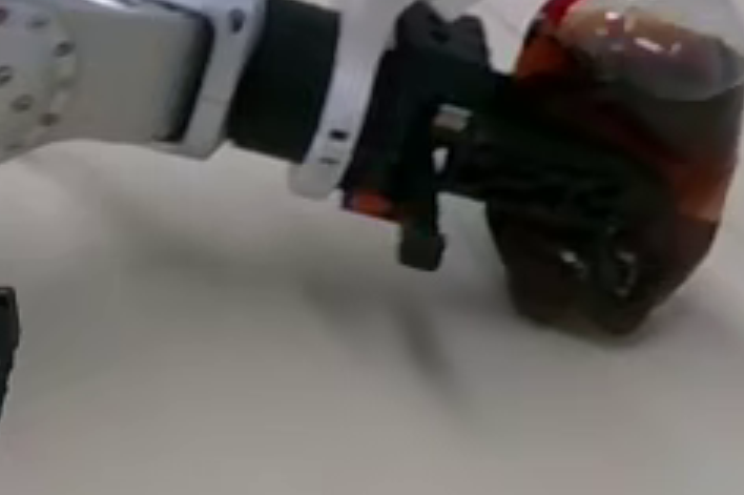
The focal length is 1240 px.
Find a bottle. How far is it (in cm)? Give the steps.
Position in the image: (632, 64)
Opposite edges: (514, 78), (743, 119)
Size in pixels = sqrt((743 - 514)**2 + (119 - 78)**2) = 233 px
Actual size ~ 7.1 cm
Depth = focal length * actual size / size in pixels = 1240 * 7.1 / 233 = 37.8 cm
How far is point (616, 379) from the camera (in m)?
0.386
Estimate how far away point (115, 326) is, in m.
0.376
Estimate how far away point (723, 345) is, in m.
0.406
